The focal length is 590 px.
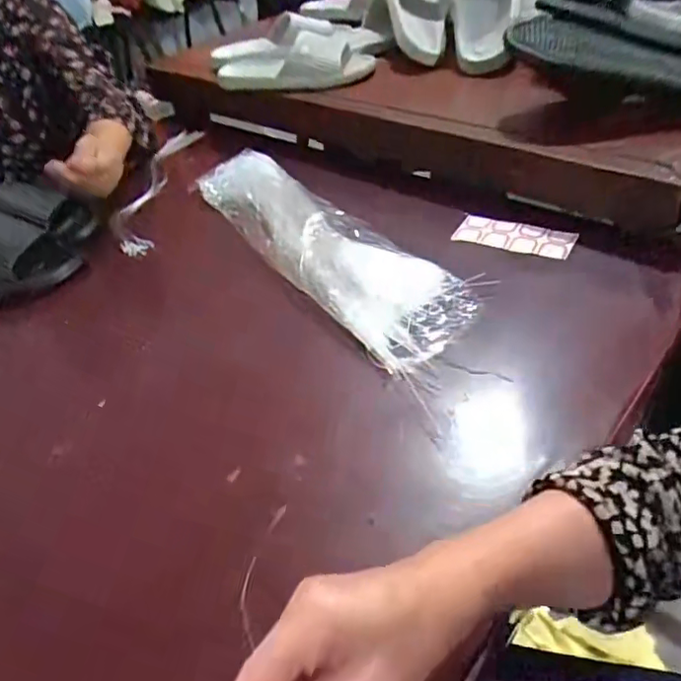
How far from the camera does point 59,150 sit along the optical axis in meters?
1.032

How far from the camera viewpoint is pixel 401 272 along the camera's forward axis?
24.84 inches

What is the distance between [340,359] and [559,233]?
310 millimetres

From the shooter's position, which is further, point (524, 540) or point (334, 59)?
point (334, 59)

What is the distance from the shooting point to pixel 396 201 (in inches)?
31.55

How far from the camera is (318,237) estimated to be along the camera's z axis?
687 mm

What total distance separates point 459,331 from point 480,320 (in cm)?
2.8

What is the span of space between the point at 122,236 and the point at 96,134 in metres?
0.226

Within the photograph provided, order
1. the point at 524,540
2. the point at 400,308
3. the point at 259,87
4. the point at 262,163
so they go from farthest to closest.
the point at 259,87
the point at 262,163
the point at 400,308
the point at 524,540

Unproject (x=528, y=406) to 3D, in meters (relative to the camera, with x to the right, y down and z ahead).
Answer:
(0.202, 0.070, 0.629)

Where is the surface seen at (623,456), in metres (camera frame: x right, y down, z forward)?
(0.181, 0.074, 0.375)

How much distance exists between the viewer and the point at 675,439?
0.374m

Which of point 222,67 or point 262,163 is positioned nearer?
point 262,163

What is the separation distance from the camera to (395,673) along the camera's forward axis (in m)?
0.263

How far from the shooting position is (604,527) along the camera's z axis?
1.097 ft

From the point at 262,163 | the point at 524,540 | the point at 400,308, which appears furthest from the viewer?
the point at 262,163

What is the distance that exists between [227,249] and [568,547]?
0.557 meters

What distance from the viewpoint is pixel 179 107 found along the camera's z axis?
1.144 m

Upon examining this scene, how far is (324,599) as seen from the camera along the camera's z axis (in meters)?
0.276

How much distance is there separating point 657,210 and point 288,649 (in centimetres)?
63.5

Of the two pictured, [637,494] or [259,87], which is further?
[259,87]

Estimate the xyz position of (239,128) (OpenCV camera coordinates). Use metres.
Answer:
(-0.184, -0.385, 1.066)

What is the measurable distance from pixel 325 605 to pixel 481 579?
8.1 centimetres
